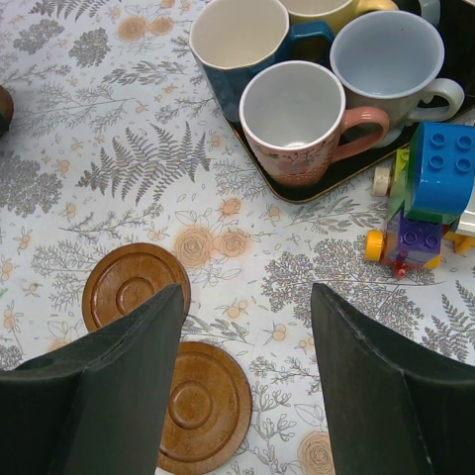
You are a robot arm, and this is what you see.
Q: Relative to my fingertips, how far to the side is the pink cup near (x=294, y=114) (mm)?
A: 39 millimeters right, roughly.
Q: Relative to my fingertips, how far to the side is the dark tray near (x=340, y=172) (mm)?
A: 85 millimeters right, roughly.
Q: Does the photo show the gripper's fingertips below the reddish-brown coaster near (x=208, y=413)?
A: No.
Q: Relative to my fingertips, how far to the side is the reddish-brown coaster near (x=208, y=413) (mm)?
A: 35 millimeters left, roughly.
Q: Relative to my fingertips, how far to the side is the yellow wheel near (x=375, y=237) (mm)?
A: 110 millimeters right, roughly.
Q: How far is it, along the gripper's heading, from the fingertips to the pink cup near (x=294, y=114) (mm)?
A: Looks like 218 millimeters.
